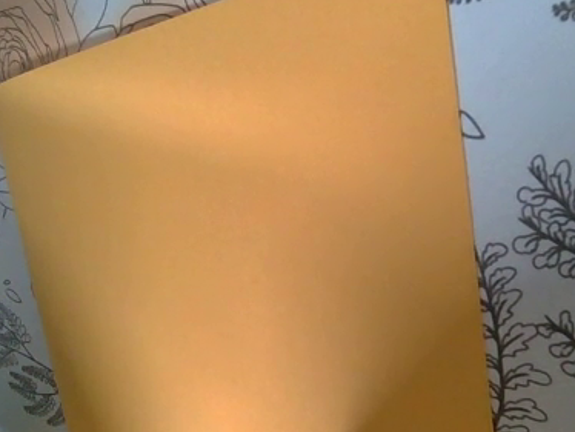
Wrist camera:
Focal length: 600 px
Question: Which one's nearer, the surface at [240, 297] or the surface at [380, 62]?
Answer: the surface at [380, 62]

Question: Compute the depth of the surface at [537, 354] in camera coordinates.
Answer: 0.069 m

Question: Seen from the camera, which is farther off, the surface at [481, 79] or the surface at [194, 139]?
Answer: the surface at [194, 139]

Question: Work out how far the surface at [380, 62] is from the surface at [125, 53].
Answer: 0.049 m

